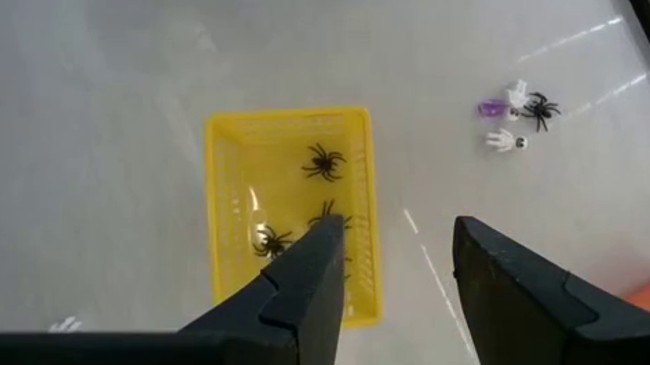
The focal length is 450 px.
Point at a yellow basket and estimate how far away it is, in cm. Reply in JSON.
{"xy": [291, 218], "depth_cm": 35.6}
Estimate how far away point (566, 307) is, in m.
0.065
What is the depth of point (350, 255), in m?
0.358
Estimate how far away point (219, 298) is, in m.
0.300
